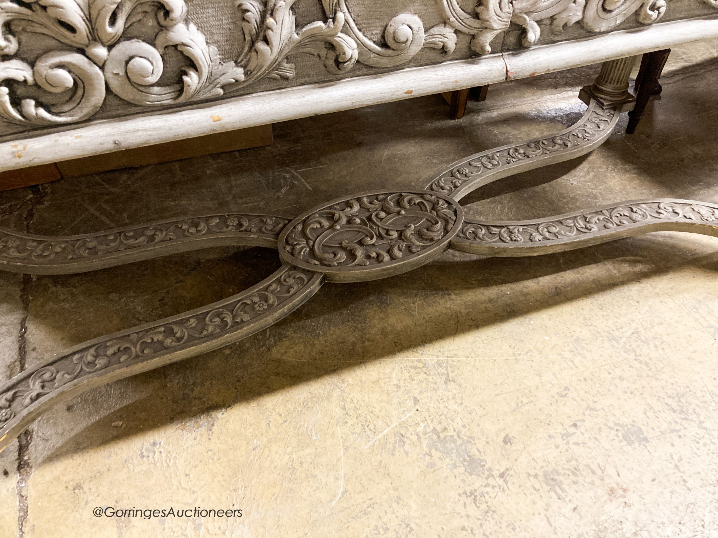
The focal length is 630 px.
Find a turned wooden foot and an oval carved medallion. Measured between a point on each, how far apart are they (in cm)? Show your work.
Turned wooden foot: at (647, 85), depth ≈ 156.9 cm
Oval carved medallion: at (372, 235), depth ≈ 120.8 cm
Offset in the image plane ≈ 79.4 cm
Depth offset = 156.9 − 120.8 = 36.1 cm
Distance = √(offset in the image plane² + depth offset²) = √(79.4² + 36.1²) = 87.2 cm
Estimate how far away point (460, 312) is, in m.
1.263
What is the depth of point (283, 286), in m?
1.151
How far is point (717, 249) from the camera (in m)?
1.378
